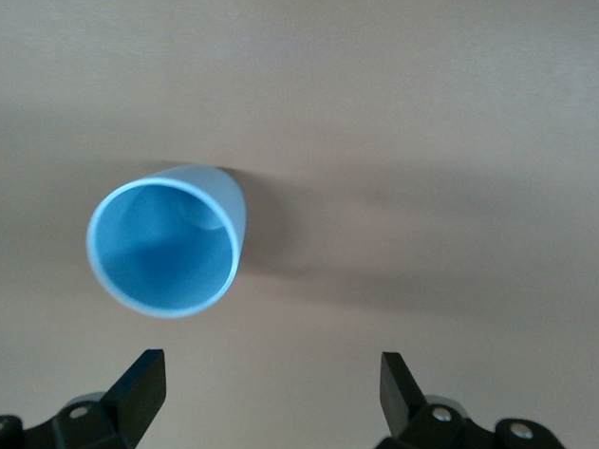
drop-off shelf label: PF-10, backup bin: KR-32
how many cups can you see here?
just one cup
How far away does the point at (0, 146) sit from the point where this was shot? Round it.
27 cm
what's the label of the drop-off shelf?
the drop-off shelf label is PF-10.
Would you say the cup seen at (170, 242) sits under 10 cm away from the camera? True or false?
false
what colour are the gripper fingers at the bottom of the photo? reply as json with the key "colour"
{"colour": "black"}
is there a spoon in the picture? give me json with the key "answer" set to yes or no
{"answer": "no"}
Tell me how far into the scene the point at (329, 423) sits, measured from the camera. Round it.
37 cm
